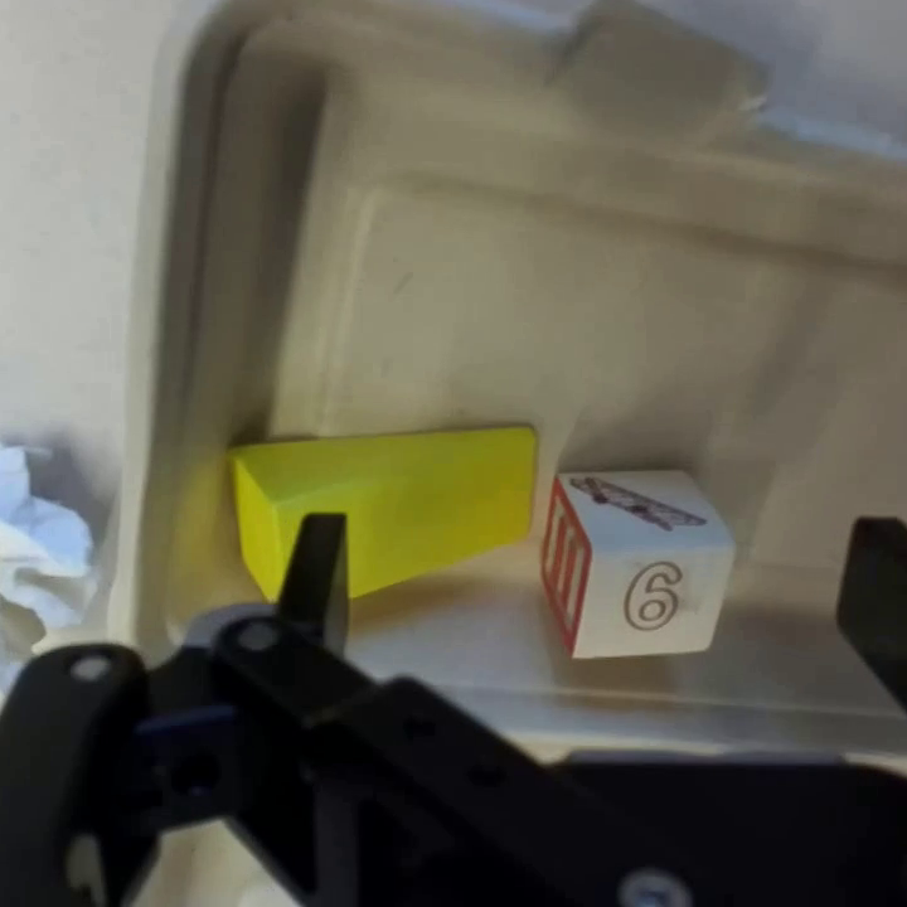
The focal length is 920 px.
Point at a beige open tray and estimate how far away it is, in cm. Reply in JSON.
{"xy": [615, 316], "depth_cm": 19.3}
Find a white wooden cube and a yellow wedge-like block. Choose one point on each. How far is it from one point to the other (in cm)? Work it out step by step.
White wooden cube: at (646, 568), depth ≈ 18.3 cm
Yellow wedge-like block: at (426, 496), depth ≈ 19.1 cm
Offset in the image plane ≈ 4.6 cm
Depth offset = 19.1 − 18.3 = 0.8 cm
Distance = √(offset in the image plane² + depth offset²) = √(4.6² + 0.8²) = 4.7 cm
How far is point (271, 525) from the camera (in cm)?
17.5
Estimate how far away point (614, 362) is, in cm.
19.8
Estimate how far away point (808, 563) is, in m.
0.233
